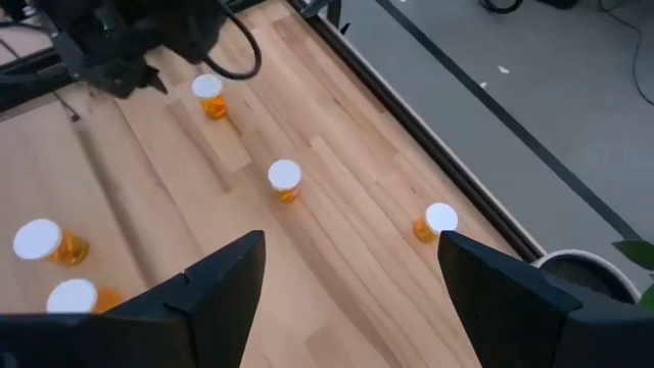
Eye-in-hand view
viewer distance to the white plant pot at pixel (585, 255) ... 37.3 cm
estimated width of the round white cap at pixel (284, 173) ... 4.5 cm
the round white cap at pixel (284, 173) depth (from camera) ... 46.5 cm
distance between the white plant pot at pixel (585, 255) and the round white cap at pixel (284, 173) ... 37.6 cm
